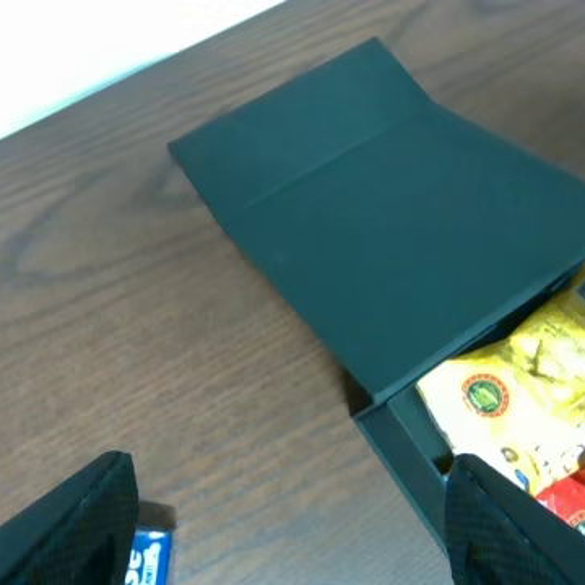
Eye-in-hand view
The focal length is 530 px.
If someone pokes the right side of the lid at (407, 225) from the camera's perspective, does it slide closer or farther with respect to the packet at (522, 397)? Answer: farther
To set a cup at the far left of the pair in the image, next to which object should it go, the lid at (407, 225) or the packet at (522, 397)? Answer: the lid
